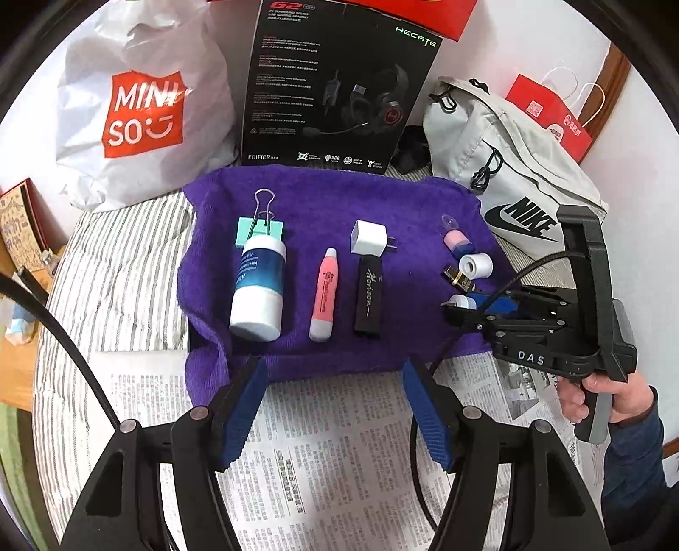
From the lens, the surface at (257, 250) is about 18 centimeters away.
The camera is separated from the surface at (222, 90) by 18 centimeters.
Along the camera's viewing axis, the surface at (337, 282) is 23 centimeters out.
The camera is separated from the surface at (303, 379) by 18 centimeters.
